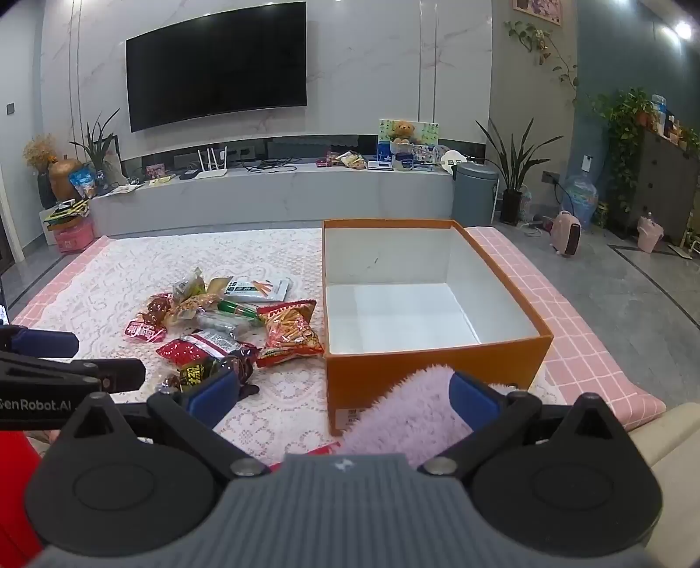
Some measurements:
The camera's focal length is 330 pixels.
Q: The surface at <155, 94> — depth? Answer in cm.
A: 154.5 centimeters.
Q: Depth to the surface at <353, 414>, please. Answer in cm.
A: 29.3 centimeters.
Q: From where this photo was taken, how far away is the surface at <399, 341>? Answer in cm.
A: 44.0 centimeters.
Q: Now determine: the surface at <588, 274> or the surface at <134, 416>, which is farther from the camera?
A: The surface at <588, 274>.
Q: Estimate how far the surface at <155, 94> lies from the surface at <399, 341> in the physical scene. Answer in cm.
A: 217.6 centimeters.
